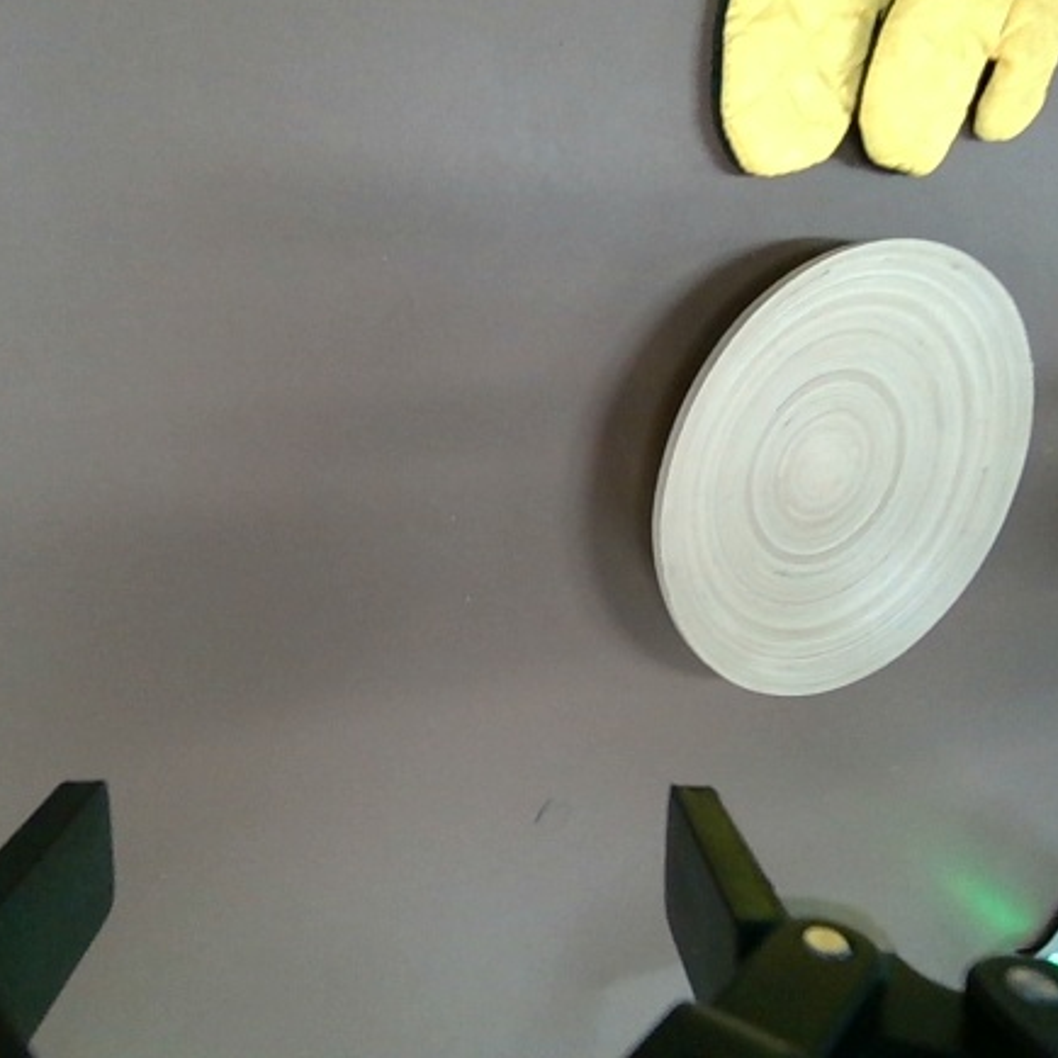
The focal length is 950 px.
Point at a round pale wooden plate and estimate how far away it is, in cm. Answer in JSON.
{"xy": [847, 443], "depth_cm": 60.8}
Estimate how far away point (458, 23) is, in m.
0.45
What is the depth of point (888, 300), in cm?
56.9
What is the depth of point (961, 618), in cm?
74.0
